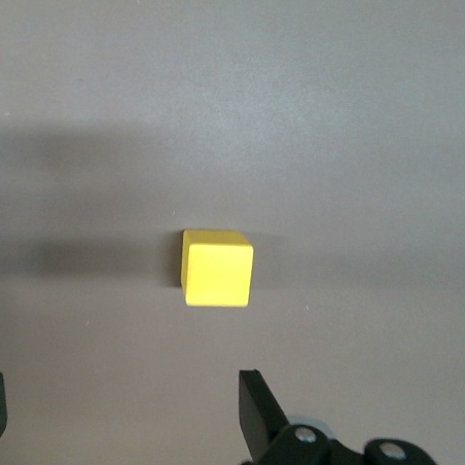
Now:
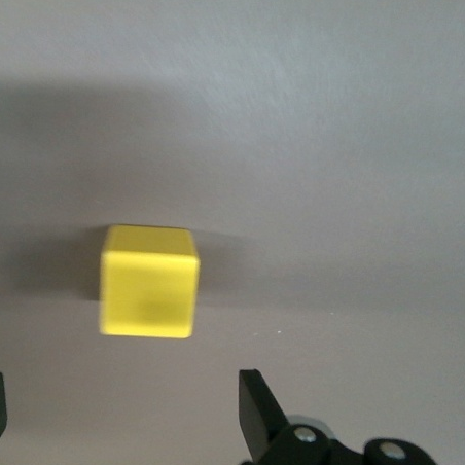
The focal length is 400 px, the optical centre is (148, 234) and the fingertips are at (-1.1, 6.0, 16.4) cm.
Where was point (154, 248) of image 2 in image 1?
[222, 241]
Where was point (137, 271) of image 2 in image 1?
[211, 256]
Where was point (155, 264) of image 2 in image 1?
[225, 252]
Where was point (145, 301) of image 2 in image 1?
[217, 279]
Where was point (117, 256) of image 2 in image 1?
[197, 246]
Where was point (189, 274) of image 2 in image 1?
[249, 258]
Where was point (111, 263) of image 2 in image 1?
[192, 252]
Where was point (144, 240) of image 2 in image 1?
[212, 237]
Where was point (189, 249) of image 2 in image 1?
[246, 242]
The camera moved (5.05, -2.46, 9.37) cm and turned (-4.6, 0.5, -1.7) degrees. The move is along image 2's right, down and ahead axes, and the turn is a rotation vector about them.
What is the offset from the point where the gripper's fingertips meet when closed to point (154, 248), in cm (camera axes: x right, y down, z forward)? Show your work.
Same point in image 1: (222, 241)
Lens distortion: small
Corrected for the turn = (222, 241) rotated by (4.6, -0.5, 1.7) degrees = (219, 211)
Shift in x = 219 - 154 = 65 px
Pixels from centre = 219 - 148 = 71 px
Depth = (focal length × move right - pixels from centre × move ahead) / shift = (400 × 5.05 - 71 × 9.37) / 65 = (2020 - 665.27) / 65 = 1354.73 / 65 = 20.8 cm
Right of the camera = (x - centre x) × depth / focal length = (154 - 148) × 20.8 / 400 = 0.3 cm
Down from the camera = (y - centre y) × depth / focal length = (248 - 234) × 20.8 / 400 = 0.7 cm
From the fingertips = (right, down, depth) - fingertips = (0.3, 0.7, 20.8) - (-1.1, 6.0, 16.4) = (1.4, -5.3, 4.4) cm
Is that point where the fingertips would close? no
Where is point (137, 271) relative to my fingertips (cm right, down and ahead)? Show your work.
Same point in image 1: (211, 256)
Lens distortion: small
Corrected for the turn = (211, 256) rotated by (4.6, -0.5, 1.7) degrees = (207, 226)
Shift in x = 207 - 137 = 70 px
Pixels from centre = 207 - 148 = 59 px
Depth = (focal length × move right - pixels from centre × move ahead) / shift = (400 × 5.05 - 59 × 9.37) / 70 = (2020 - 552.83) / 70 = 1467.17 / 70 = 21.0 cm
Right of the camera = (x - centre x) × depth / focal length = (137 - 148) × 21.0 / 400 = -0.6 cm
Down from the camera = (y - centre y) × depth / focal length = (271 - 234) × 21.0 / 400 = 1.9 cm
From the fingertips = (right, down, depth) - fingertips = (-0.6, 1.9, 21.0) - (-1.1, 6.0, 16.4) = (0.5, -4.1, 4.6) cm
Is that point where the fingertips would close? no
